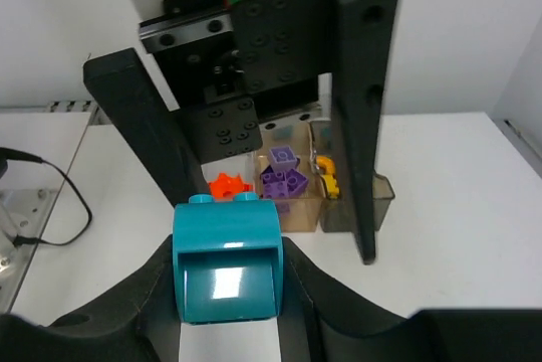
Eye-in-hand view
* **the small yellow plastic brick at <327, 182> to the hollow teal block at <227, 242> straight line (cm):** 42.2
* **true width of the hollow teal block at <227, 242> (cm):** 3.2
* **camera-nearest of the small yellow plastic brick at <327, 182> and the hollow teal block at <227, 242>:** hollow teal block
